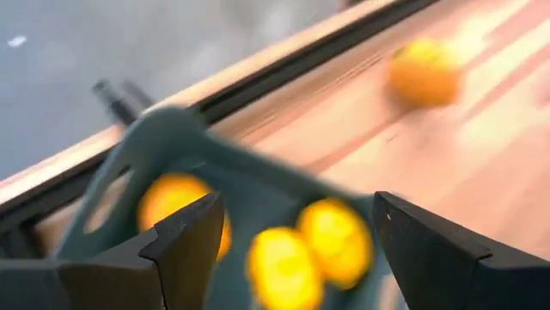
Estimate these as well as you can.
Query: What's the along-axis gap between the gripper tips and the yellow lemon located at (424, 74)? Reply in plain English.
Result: 17.6 cm forward.
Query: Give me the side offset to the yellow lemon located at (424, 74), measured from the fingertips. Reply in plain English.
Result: Around 12.9 cm to the right.
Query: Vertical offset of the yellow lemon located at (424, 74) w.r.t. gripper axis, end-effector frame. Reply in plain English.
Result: It's 4.0 cm up.
